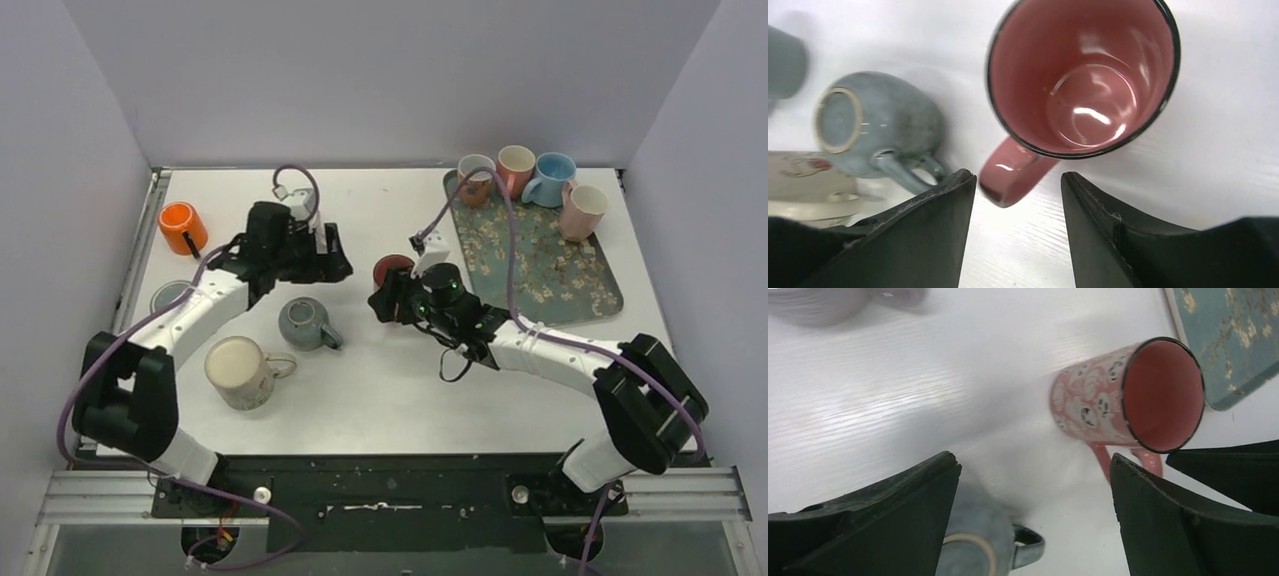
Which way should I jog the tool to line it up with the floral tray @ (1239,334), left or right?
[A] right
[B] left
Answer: [A]
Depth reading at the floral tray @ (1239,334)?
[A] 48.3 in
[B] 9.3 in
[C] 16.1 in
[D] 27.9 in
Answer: [C]
